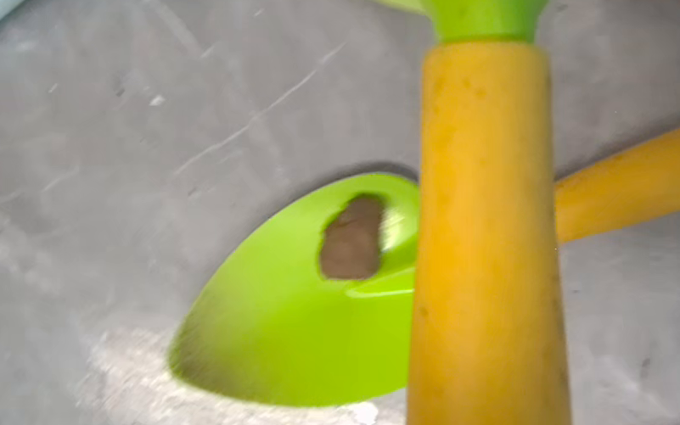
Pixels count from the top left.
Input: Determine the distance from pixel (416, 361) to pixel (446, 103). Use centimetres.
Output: Roughly 3.1 centimetres
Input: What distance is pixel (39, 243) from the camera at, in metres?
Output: Roughly 0.242 metres
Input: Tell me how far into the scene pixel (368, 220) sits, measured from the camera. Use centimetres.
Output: Roughly 20.3 centimetres
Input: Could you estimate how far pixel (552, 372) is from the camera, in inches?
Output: Roughly 2.7 inches
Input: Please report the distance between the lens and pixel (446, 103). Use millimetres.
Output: Roughly 70 millimetres
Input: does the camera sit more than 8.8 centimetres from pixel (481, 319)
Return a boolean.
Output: False
